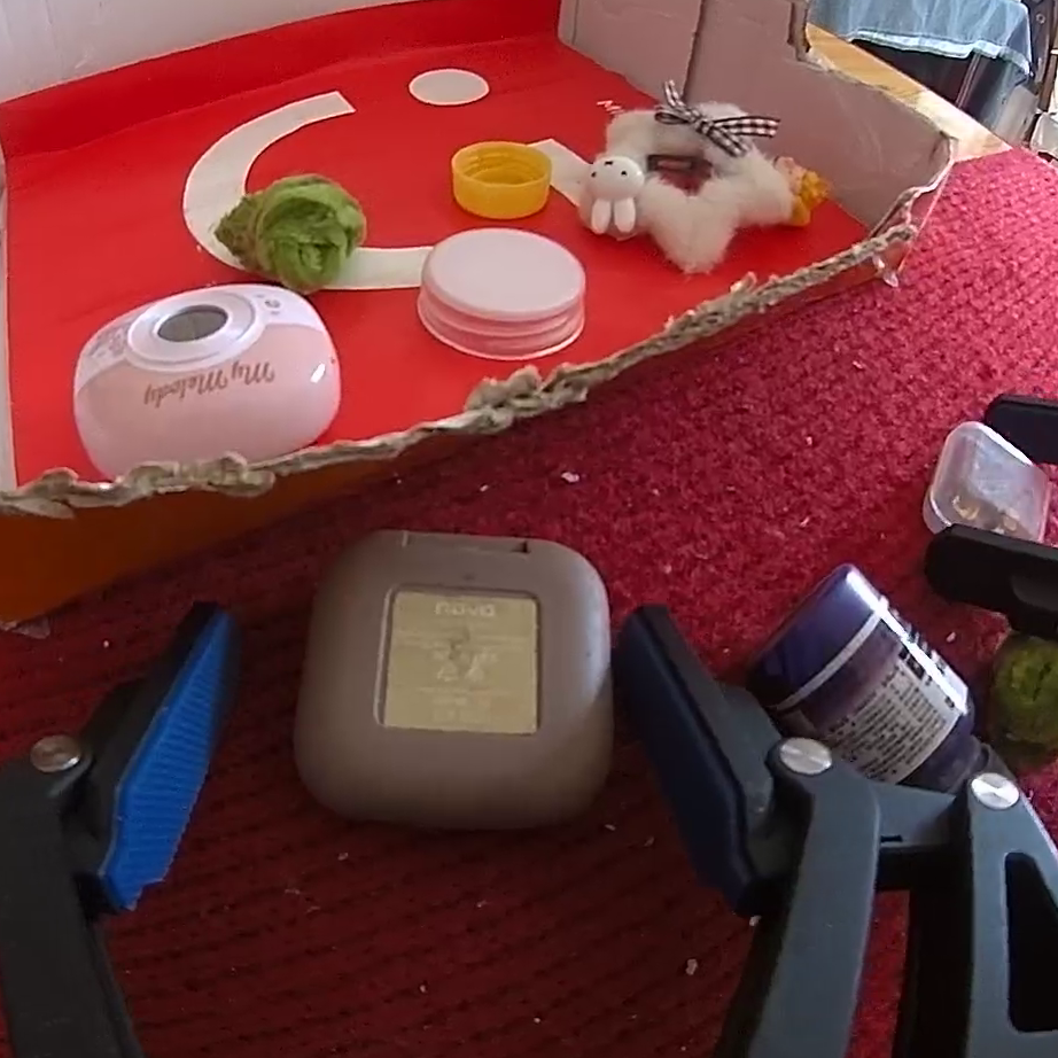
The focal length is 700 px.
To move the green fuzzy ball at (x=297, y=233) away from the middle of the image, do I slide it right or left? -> Left.
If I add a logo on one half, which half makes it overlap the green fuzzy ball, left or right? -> Left.
